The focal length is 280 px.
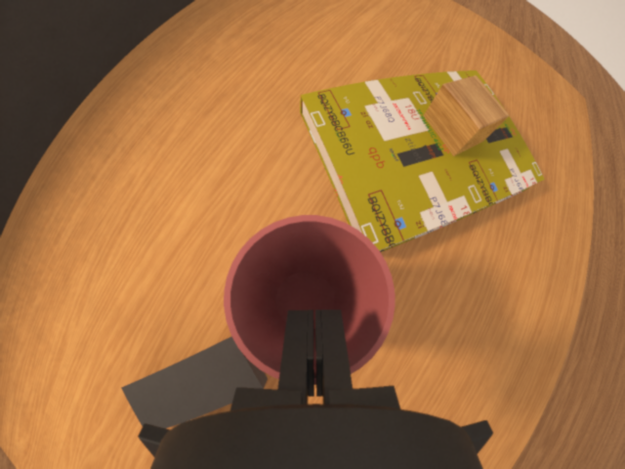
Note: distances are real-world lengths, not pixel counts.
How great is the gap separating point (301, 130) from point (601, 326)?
2128 millimetres

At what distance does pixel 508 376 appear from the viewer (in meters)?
0.209

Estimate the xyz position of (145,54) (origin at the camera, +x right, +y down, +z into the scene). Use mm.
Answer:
(-232, -251, 286)

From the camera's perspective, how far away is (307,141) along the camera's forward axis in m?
0.256

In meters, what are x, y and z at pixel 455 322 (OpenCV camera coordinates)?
(0.129, 0.079, 0.221)

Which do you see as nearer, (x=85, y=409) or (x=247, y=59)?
(x=85, y=409)

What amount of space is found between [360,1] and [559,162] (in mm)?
380

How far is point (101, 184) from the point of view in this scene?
9.35 inches

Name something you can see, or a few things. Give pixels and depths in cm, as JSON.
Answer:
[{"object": "cup", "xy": [308, 280], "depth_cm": 22.1}, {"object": "cube", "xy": [464, 113], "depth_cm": 18.9}, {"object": "block", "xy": [193, 385], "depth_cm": 17.3}, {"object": "book", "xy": [408, 157], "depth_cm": 22.6}]

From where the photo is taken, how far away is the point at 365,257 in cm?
13.2

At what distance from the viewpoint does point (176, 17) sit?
30.8 centimetres

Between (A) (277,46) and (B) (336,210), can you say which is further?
(A) (277,46)

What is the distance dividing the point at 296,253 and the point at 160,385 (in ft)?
0.487

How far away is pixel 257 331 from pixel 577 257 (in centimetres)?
38.2

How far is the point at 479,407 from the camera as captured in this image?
20.1 cm

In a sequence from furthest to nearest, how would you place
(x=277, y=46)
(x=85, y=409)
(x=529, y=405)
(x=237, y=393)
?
(x=277, y=46) → (x=529, y=405) → (x=85, y=409) → (x=237, y=393)

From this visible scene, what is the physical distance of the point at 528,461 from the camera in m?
0.842

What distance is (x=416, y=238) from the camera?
0.238 meters
